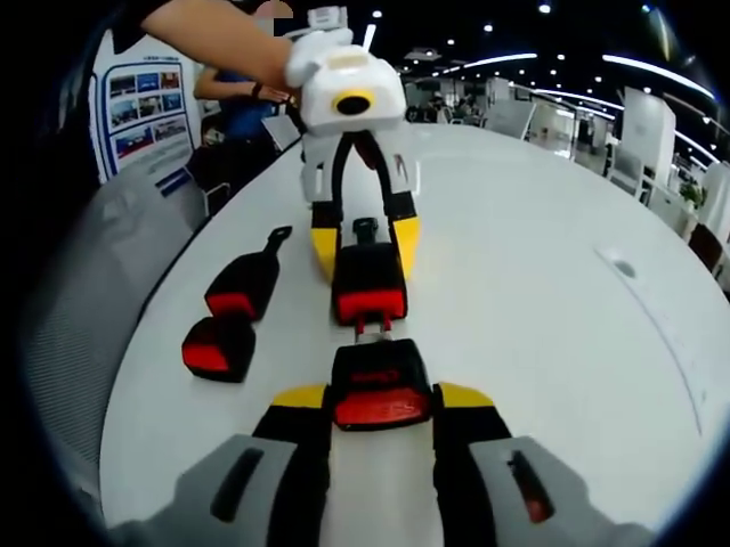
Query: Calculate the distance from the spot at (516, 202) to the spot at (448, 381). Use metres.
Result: 0.316
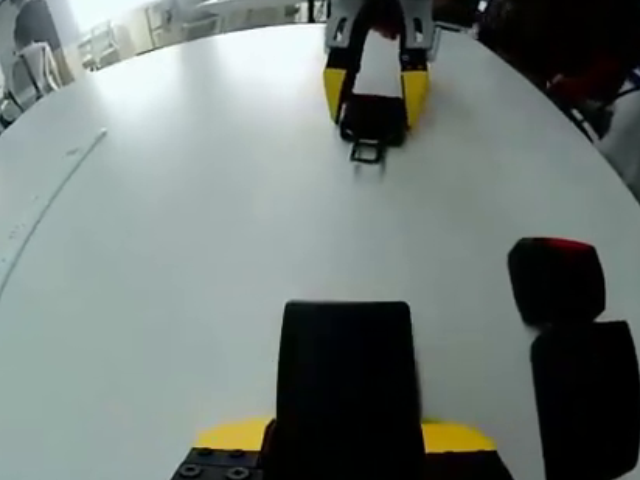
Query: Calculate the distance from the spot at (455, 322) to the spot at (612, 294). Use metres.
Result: 0.121
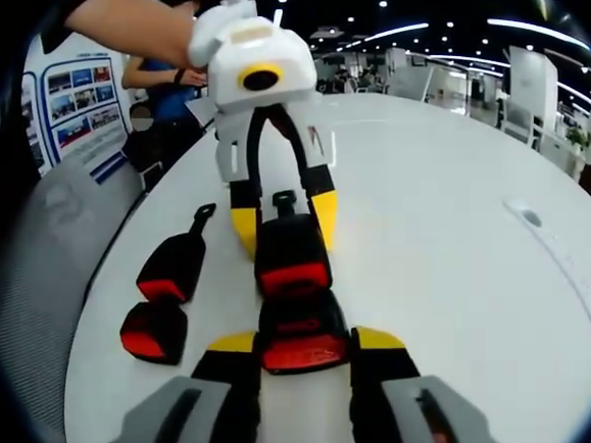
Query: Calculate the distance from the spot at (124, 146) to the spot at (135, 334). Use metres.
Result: 2.121
